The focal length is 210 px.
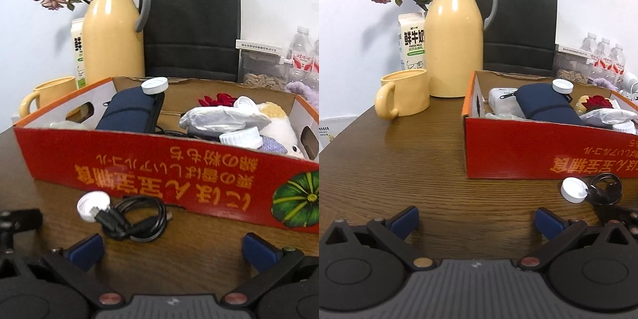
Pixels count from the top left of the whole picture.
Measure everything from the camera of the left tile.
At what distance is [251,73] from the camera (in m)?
0.424

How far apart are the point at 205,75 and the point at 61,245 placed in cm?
46.2

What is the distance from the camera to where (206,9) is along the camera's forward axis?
15.58 inches

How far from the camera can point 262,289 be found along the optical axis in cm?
5.4

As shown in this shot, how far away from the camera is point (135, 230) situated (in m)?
0.148

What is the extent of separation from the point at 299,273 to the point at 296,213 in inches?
3.37

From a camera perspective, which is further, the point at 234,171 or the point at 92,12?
the point at 92,12

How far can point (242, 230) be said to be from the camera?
0.506 ft

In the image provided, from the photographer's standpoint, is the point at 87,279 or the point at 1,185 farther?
the point at 1,185

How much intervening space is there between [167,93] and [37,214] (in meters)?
0.279

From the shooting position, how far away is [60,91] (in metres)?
0.379

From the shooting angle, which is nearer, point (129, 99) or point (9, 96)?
point (129, 99)

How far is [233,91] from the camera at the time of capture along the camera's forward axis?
314 mm

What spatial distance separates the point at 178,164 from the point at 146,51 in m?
0.464

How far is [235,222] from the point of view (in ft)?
0.531

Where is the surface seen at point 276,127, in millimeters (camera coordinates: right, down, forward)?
(130, -39, 212)

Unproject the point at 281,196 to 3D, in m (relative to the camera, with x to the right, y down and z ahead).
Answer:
(0.087, 0.024, 0.134)
